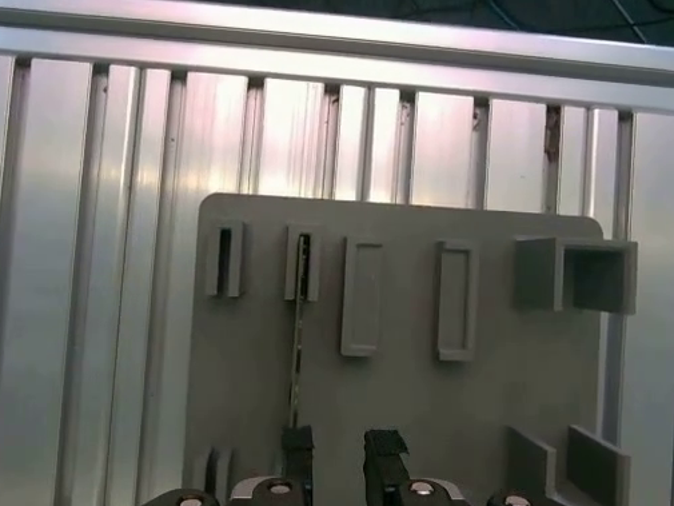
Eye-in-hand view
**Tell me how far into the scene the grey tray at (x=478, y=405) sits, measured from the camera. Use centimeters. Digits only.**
27.1

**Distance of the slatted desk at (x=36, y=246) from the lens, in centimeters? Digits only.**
25.6

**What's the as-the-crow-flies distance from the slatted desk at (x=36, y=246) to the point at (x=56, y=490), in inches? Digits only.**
4.8

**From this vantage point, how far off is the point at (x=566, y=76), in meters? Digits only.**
0.294

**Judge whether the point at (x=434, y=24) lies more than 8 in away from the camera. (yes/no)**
Yes.

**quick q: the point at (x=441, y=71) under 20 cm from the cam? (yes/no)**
No.

